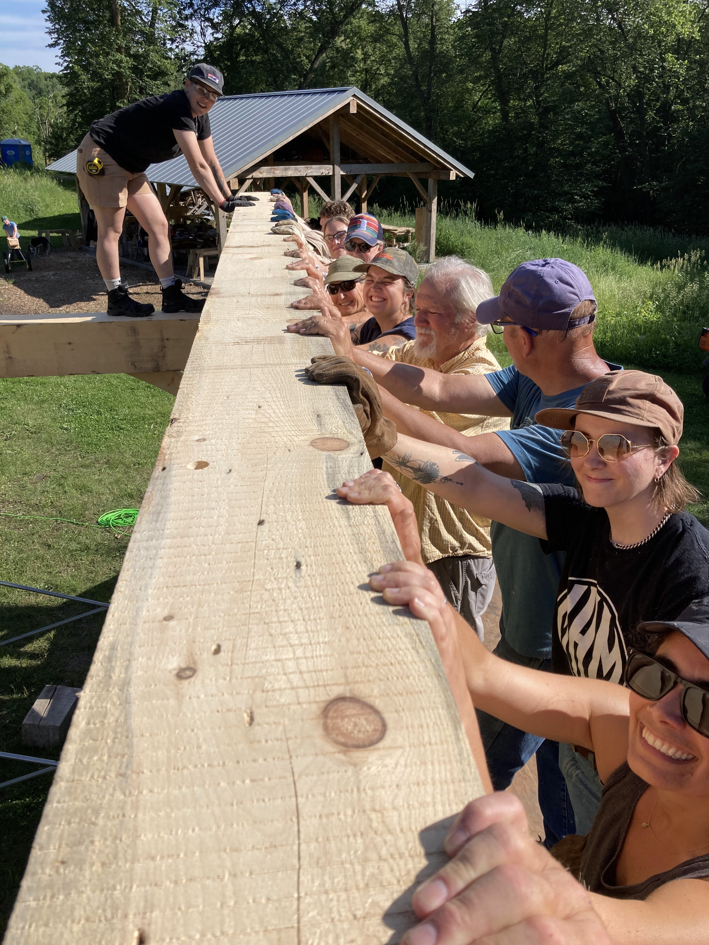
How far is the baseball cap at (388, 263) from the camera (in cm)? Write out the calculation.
Opposite edges: (353, 267), (416, 283)
True size ≈ 23.1 cm
Size in pixels = √((416 − 353)² + (283 − 267)²) = 65 px
Focal length ≈ 770 px
Depth = focal length × true size ÷ size in pixels = 770 × 23.1 ÷ 65 = 273.6 cm
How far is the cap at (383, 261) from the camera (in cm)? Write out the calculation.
Opposite edges: (353, 267), (416, 283)
True size ≈ 23.1 cm
Size in pixels = √((416 − 353)² + (283 − 267)²) = 65 px
Depth = focal length × true size ÷ size in pixels = 770 × 23.1 ÷ 65 = 273.6 cm
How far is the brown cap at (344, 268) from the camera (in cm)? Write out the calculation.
Opposite edges: (324, 279), (364, 279)
True size ≈ 16.6 cm
Size in pixels = 364 − 324 = 40 px
Depth = focal length × true size ÷ size in pixels = 770 × 16.6 ÷ 40 = 319.6 cm
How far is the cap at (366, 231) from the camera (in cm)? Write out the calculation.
Opposite edges: (346, 230), (382, 230)
True size ≈ 16.8 cm
Size in pixels = 382 − 346 = 36 px
Depth = focal length × true size ÷ size in pixels = 770 × 16.8 ÷ 36 = 359.3 cm
